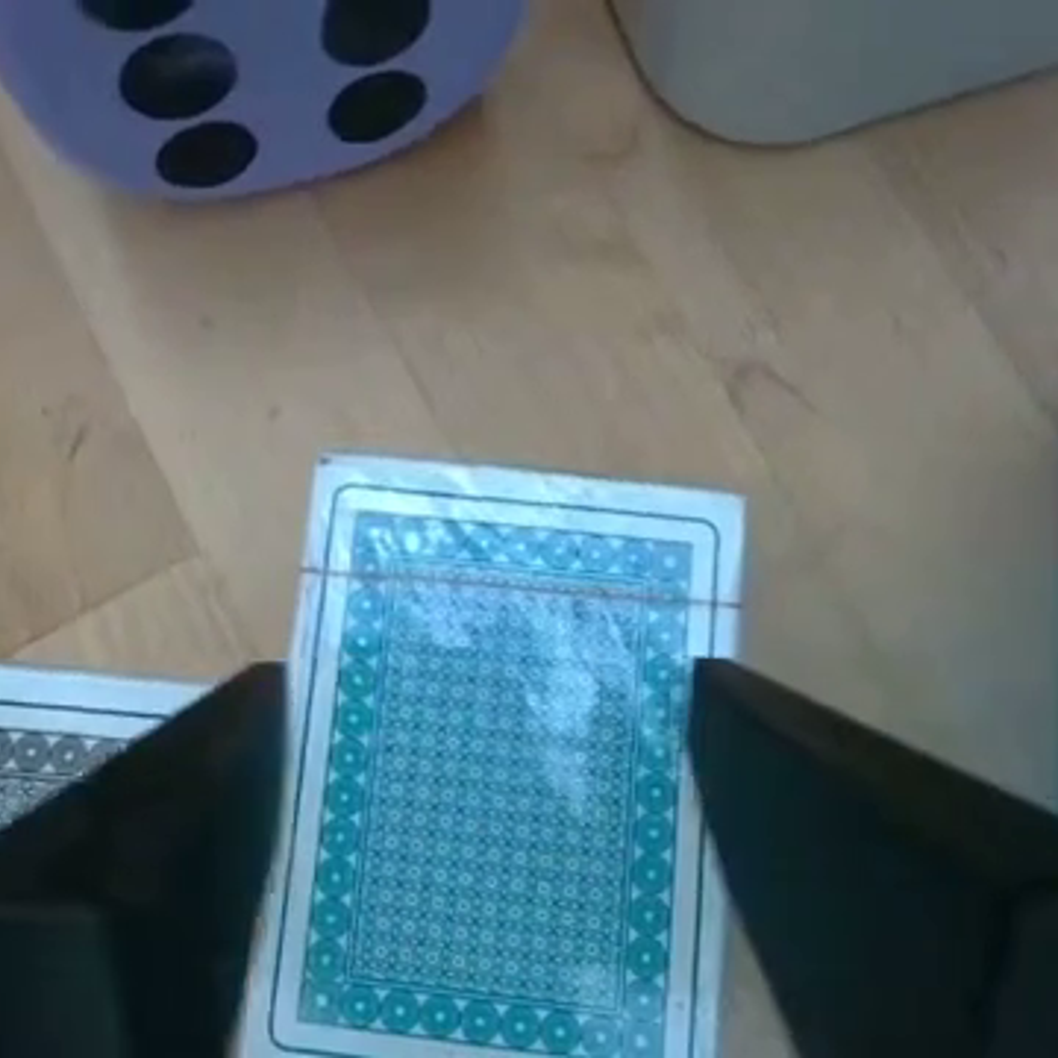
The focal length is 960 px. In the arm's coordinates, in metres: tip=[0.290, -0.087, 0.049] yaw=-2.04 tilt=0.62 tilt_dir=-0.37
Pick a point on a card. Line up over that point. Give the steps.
Card: pixel (495, 912)
Where the gripper would land: (479, 713)
Gap right in the picture: about 0.001 m
Gap up in the picture: about -0.027 m
Picture right, in the arm's axes = (cos(yaw), sin(yaw)) = (cos(-2.04), sin(-2.04)) = (-0.452, -0.892)
Picture up, in the arm's axes = (-sin(yaw), cos(yaw)) = (0.892, -0.452)
Move = gap right * picture right + gap up * picture up = 0.001 * (-0.452, -0.892) + (-0.027) * (0.892, -0.452) = (-0.025, 0.011) m
New position = tip + move = (0.290, -0.087) + (-0.025, 0.011) = (0.265, -0.076) m
Distance to move = sqrt((-0.025)^2 + 0.011^2) = 0.027 m
Lined up before the move (within 0.02 m)? 0.027 >= 0.02, so no
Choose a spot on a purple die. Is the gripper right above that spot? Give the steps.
Purple die: pixel (201, 98)
Where the gripper would land: (479, 713)
Gap right in the picture: about -0.040 m
Gap up in the picture: about 0.091 m
Picture right, in the arm's axes = (cos(yaw), sin(yaw)) = (cos(-2.04), sin(-2.04)) = (-0.452, -0.892)
Picture up, in the arm's axes = (-sin(yaw), cos(yaw)) = (0.892, -0.452)
Move = gap right * picture right + gap up * picture up = -0.040 * (-0.452, -0.892) + 0.091 * (0.892, -0.452) = (0.099, -0.005) m
New position = tip + move = (0.290, -0.087) + (0.099, -0.005) = (0.389, -0.092) m
Distance to move = sqrt(0.099^2 + (-0.005)^2) = 0.099 m
Lined up (within 0.02 m)? 0.099 >= 0.02, so no
